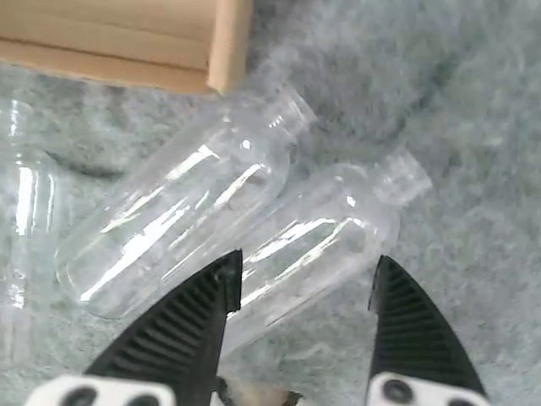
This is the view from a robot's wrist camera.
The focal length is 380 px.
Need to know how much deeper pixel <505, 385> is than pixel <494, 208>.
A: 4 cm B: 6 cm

A

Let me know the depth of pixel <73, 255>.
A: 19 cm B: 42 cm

A

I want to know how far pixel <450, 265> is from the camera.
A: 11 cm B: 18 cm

B

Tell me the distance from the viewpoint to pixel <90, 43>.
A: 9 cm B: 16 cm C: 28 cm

B

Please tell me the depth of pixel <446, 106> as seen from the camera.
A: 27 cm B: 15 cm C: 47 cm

B

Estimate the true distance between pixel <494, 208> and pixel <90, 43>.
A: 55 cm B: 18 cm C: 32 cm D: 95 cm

B

